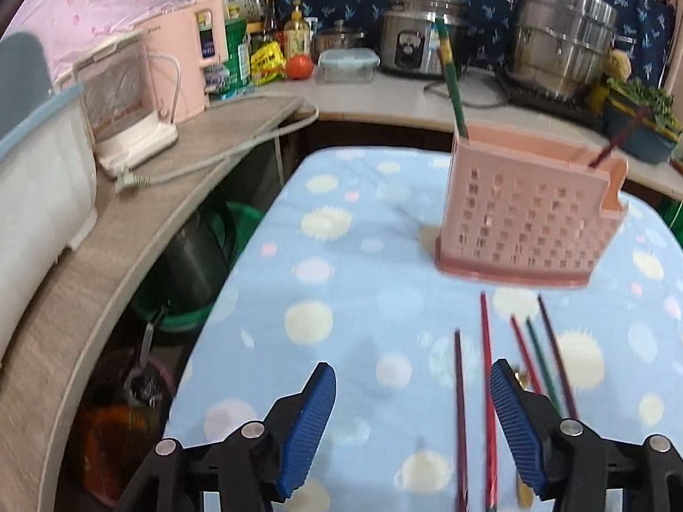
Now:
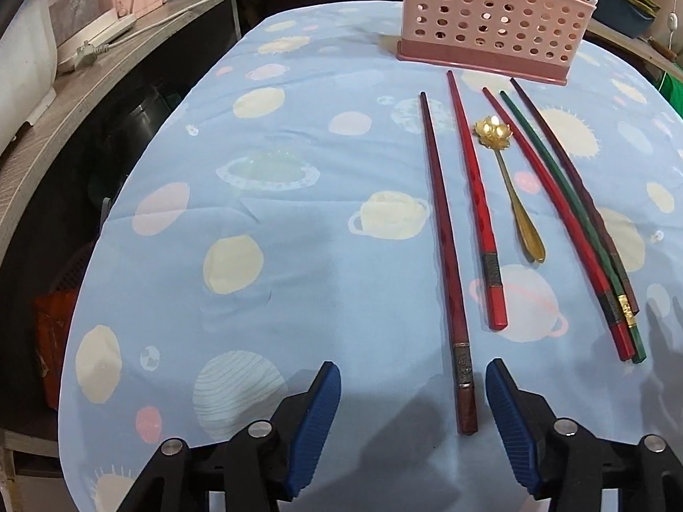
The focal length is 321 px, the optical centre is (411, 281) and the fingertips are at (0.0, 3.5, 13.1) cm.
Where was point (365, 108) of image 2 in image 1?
[406, 348]
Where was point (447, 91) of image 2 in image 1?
[479, 325]
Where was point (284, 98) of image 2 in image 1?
[332, 323]
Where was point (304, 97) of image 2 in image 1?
[351, 325]
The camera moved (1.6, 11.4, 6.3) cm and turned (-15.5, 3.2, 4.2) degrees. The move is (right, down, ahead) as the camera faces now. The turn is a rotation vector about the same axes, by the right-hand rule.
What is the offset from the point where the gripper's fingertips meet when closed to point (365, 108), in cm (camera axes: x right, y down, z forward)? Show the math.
In image 1: (406, 348)
Lens distortion: too large to triangulate
Estimated depth ≈ 21.2 cm
Right of the camera ≈ -3.4 cm
Down from the camera ≈ -12.9 cm
From the fingertips = (right, down, depth) − fingertips = (-3.4, -12.9, 21.2) − (0.0, 3.5, 13.1) = (-3.4, -16.4, 8.1) cm
Between the fingers? no
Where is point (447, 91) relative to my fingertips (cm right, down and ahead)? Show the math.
In image 1: (479, 325)
Lens distortion: too large to triangulate
Estimated depth ≈ 23.3 cm
Right of the camera ≈ 3.0 cm
Down from the camera ≈ -15.8 cm
From the fingertips = (right, down, depth) − fingertips = (3.0, -15.8, 23.3) − (0.0, 3.5, 13.1) = (3.0, -19.3, 10.2) cm
Between the fingers? no
